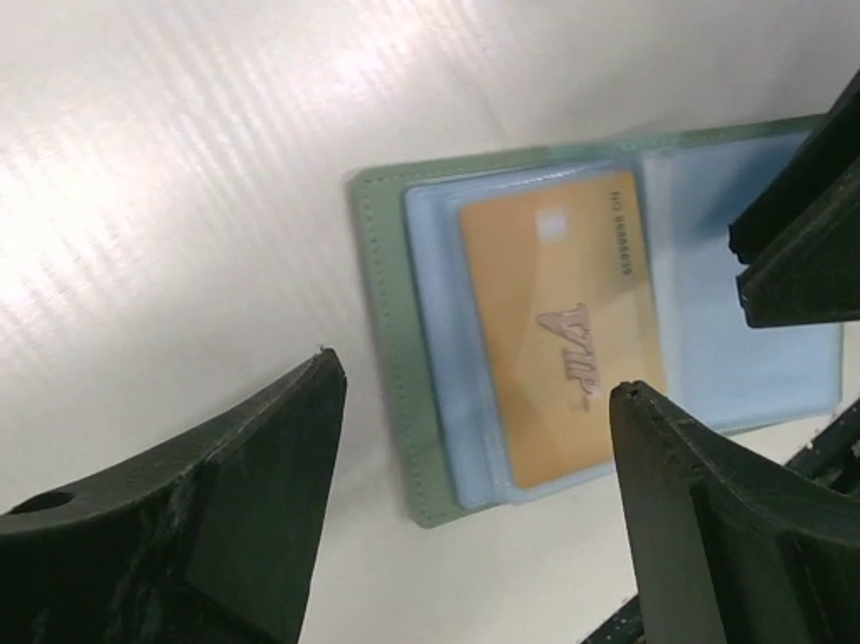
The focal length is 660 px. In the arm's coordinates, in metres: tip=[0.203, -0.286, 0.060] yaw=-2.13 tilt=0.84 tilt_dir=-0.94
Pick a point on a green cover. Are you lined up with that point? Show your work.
Green cover: pixel (376, 189)
Going straight down, the gripper lands at: (428, 368)
Offset right in the image ≈ -0.013 m
Offset up in the image ≈ 0.049 m
Image right, in the arm's axes = (cos(yaw), sin(yaw)) = (cos(-2.13), sin(-2.13)) = (-0.531, -0.848)
Image up, in the arm's axes = (-sin(yaw), cos(yaw)) = (0.848, -0.531)
Move = offset right × image right + offset up × image up = -0.013 × (-0.531, -0.848) + 0.049 × (0.848, -0.531) = (0.048, -0.015) m
New position = tip + move = (0.203, -0.286) + (0.048, -0.015) = (0.251, -0.301) m
Length of the move = √(0.048² + (-0.015)²) = 0.050 m
Lined up (within 0.02 m)? 0.050 ≥ 0.02, so no
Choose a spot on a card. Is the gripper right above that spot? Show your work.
Card: pixel (556, 254)
Going straight down, the gripper lands at: (428, 368)
Offset right in the image ≈ 0.037 m
Offset up in the image ≈ 0.031 m
Image right, in the arm's axes = (cos(yaw), sin(yaw)) = (cos(-2.13), sin(-2.13)) = (-0.531, -0.848)
Image up, in the arm's axes = (-sin(yaw), cos(yaw)) = (0.848, -0.531)
Move = offset right × image right + offset up × image up = 0.037 × (-0.531, -0.848) + 0.031 × (0.848, -0.531) = (0.007, -0.048) m
New position = tip + move = (0.203, -0.286) + (0.007, -0.048) = (0.210, -0.334) m
Length of the move = √(0.007² + (-0.048)²) = 0.049 m
Lined up (within 0.02 m)? 0.049 ≥ 0.02, so no
